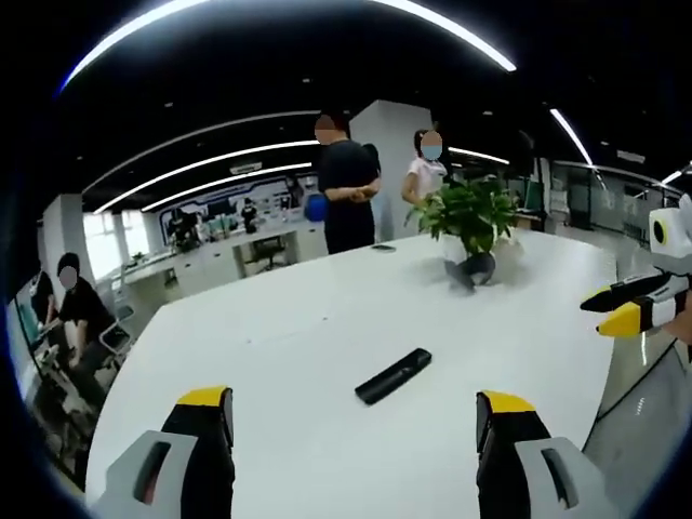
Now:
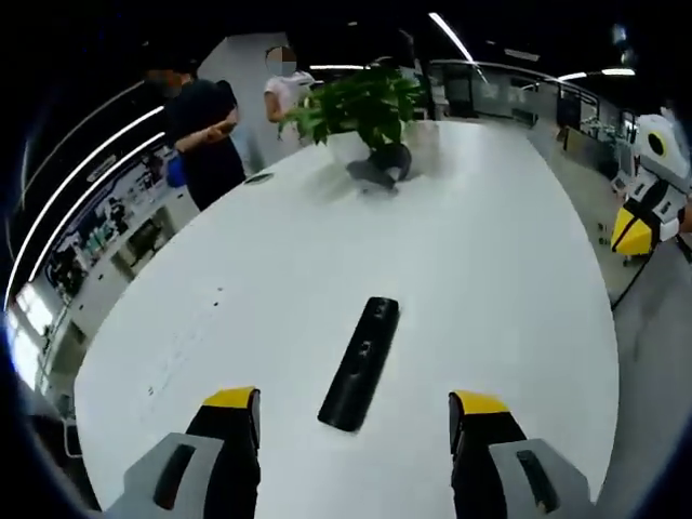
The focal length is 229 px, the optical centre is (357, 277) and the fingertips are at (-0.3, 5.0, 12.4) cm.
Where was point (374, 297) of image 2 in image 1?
[420, 349]
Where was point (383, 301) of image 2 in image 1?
[425, 352]
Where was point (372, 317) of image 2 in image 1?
[415, 357]
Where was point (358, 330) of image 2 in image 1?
[402, 361]
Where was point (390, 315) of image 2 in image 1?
[424, 362]
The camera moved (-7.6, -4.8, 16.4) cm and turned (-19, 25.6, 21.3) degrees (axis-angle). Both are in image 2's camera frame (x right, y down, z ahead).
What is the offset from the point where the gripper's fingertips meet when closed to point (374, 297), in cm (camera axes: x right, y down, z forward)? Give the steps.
In image 1: (420, 349)
Lens distortion: too large to triangulate
Estimated depth ≈ 26.5 cm
Right of the camera = (x - centre x) * depth / focal length = (374 - 357) * 26.5 / 229 = 2.0 cm
Down from the camera = (y - centre y) * depth / focal length = (297 - 277) * 26.5 / 229 = 2.3 cm
Offset = (right, down, depth) - fingertips = (2.0, 2.3, 26.5) - (-0.3, 5.0, 12.4) = (2.3, -2.7, 14.1) cm
If I closed now, would that point be between the fingertips? no
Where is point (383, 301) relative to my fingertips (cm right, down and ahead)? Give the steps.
In image 1: (425, 352)
Lens distortion: too large to triangulate
Estimated depth ≈ 25.9 cm
Right of the camera = (x - centre x) * depth / focal length = (383 - 357) * 25.9 / 229 = 2.9 cm
Down from the camera = (y - centre y) * depth / focal length = (301 - 277) * 25.9 / 229 = 2.7 cm
Offset = (right, down, depth) - fingertips = (2.9, 2.7, 25.9) - (-0.3, 5.0, 12.4) = (3.2, -2.3, 13.5) cm
If I closed now, would that point be between the fingertips? no
